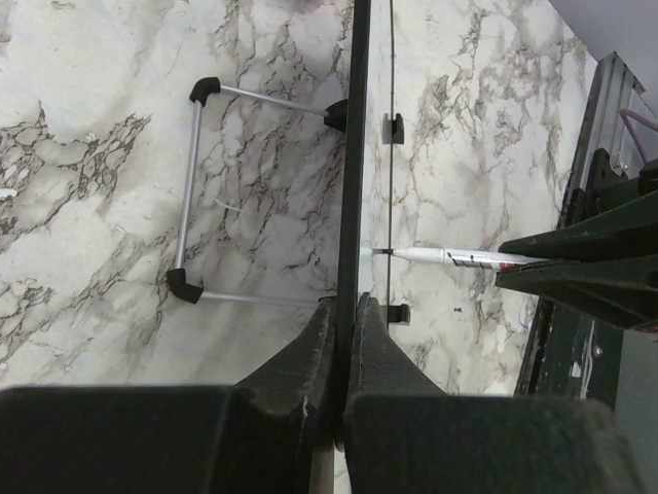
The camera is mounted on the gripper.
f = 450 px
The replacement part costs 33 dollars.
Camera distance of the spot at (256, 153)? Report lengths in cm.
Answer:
33 centimetres
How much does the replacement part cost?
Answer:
The replacement part costs 33 dollars.
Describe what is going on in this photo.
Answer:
A dark gripper at the bottom of the view closes around a thin upright panel with a black edge, which stands on a marble-patterned surface. From the right, a second black gripper holds a white marker with its tip at the panel. Thin silver rods joined by black corner pieces stick out on the panel's left side.
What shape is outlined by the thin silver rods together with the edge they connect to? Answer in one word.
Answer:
Rectangle
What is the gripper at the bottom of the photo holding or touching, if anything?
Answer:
It is gripping the black edge of a thin upright panel.
